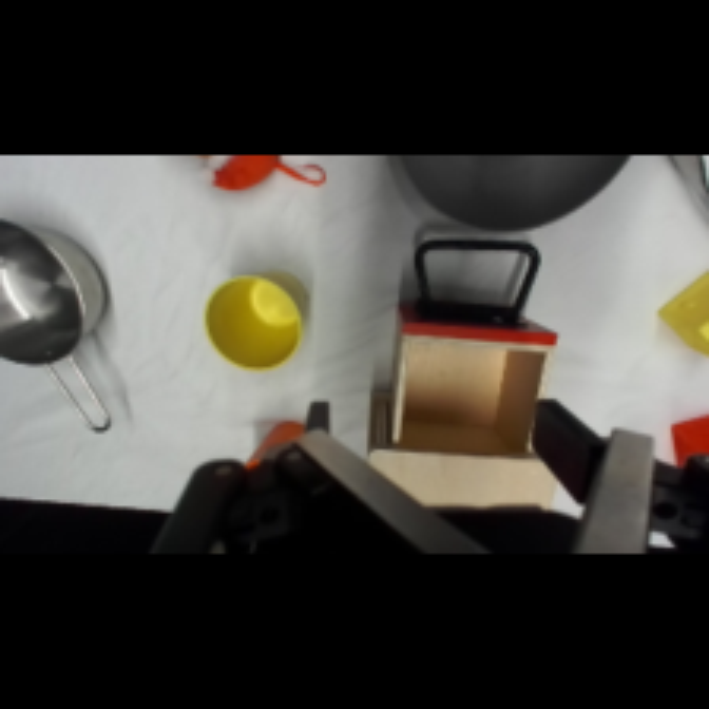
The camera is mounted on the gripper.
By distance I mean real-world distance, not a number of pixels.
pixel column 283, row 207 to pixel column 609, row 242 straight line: 29.8cm
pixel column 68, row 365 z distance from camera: 42.5cm
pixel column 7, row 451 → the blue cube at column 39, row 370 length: no blue cube visible
